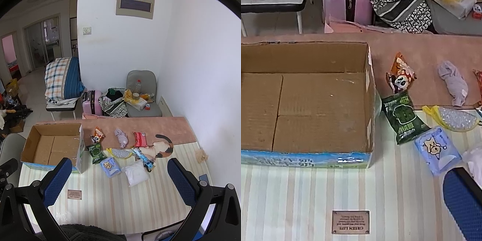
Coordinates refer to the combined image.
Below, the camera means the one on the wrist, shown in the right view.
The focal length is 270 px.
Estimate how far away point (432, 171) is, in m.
0.534
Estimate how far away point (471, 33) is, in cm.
112.7
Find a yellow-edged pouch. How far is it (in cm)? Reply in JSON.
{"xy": [455, 119], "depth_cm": 59.5}
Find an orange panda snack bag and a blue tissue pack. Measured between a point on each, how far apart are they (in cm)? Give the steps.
Orange panda snack bag: at (400, 73), depth ≈ 62.3 cm
Blue tissue pack: at (437, 150), depth ≈ 53.4 cm
Offset in the image plane ≈ 17.9 cm
Depth offset = 62.3 − 53.4 = 8.9 cm
Total distance = √(offset in the image plane² + depth offset²) = √(17.9² + 8.9²) = 20.0 cm
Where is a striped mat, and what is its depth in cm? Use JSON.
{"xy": [285, 205], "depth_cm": 51.3}
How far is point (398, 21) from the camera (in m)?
1.232
